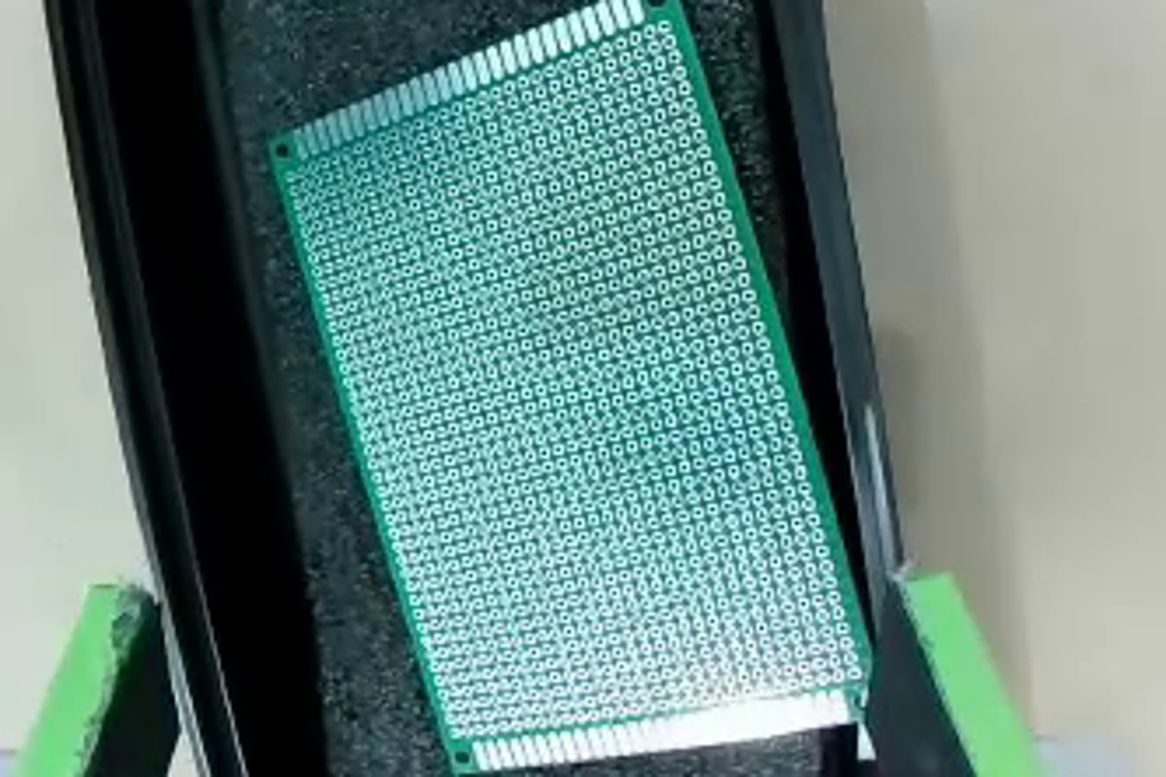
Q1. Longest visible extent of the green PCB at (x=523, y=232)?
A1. 12.2 cm

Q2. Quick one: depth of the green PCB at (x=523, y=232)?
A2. 20.7 cm

